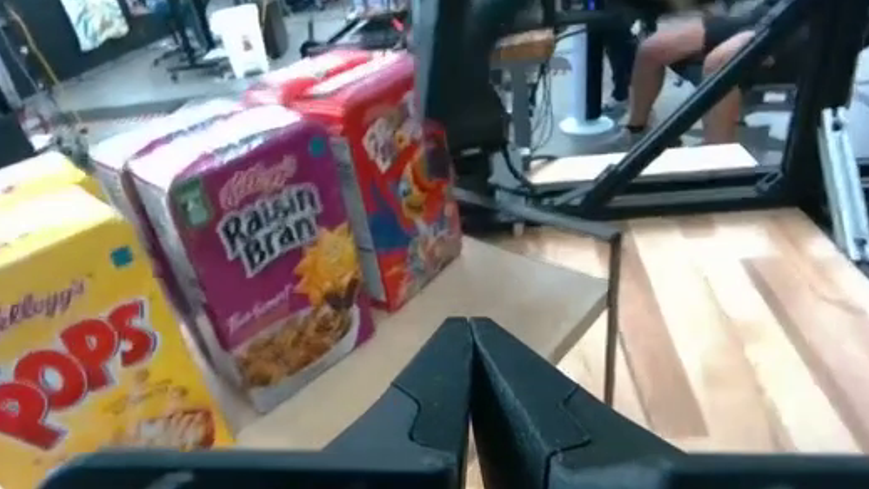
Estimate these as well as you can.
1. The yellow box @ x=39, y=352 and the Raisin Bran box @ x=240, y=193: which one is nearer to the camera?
the yellow box
